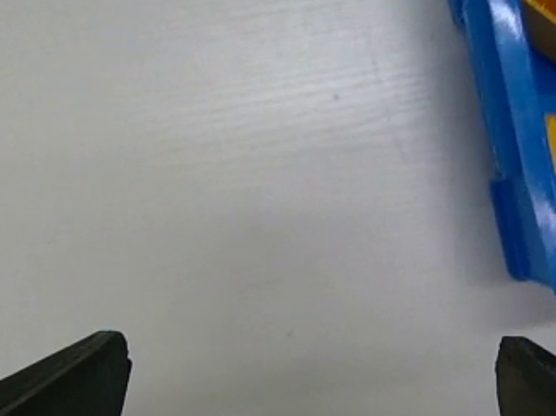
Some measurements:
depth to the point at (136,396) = 351 millimeters
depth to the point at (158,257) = 351 millimeters
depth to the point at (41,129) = 355 millimeters
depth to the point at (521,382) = 125 millimeters
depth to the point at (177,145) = 351 millimeters
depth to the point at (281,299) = 348 millimeters
